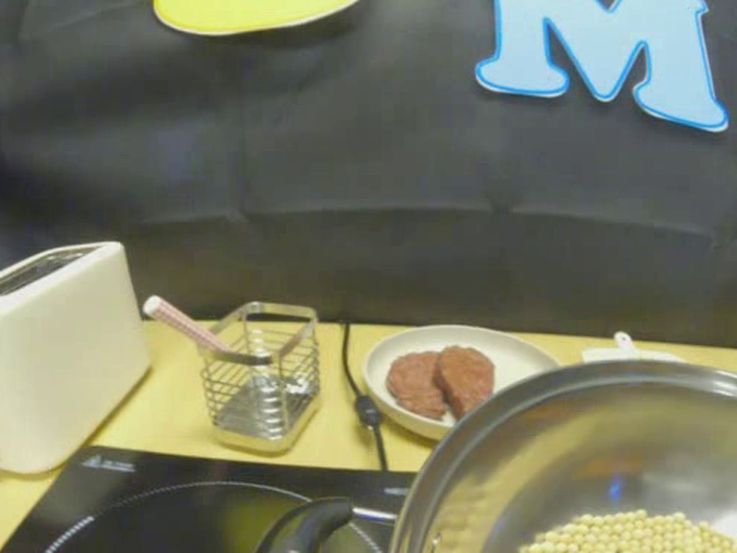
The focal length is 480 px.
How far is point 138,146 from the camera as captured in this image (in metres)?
0.558

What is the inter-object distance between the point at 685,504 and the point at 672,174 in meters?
0.497

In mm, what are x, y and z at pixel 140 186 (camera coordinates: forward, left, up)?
(573, 294, 152)

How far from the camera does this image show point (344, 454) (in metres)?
0.370

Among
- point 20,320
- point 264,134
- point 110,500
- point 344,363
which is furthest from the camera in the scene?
point 264,134

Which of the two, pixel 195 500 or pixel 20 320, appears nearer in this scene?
pixel 195 500

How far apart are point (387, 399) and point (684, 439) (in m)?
0.263

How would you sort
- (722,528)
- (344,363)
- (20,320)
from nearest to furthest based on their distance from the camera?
(722,528)
(20,320)
(344,363)

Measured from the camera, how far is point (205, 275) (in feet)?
1.985

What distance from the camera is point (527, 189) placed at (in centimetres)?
54.6

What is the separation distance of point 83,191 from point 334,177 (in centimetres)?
34.9

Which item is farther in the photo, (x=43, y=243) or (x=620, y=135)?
(x=43, y=243)

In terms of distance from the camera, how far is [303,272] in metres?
0.599

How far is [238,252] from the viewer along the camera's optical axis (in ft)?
1.954

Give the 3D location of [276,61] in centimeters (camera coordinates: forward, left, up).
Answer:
(53.0, 10.4, 31.2)

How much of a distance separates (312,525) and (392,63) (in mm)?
559

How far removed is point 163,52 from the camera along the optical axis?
1.720 ft

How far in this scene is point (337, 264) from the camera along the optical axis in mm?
596

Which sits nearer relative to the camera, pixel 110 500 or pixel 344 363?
pixel 110 500

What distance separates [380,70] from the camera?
20.86 inches

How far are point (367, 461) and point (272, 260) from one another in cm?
33.0

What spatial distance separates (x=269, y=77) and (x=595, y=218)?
1.433ft

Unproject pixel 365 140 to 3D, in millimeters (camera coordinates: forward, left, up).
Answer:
(553, 1, 189)
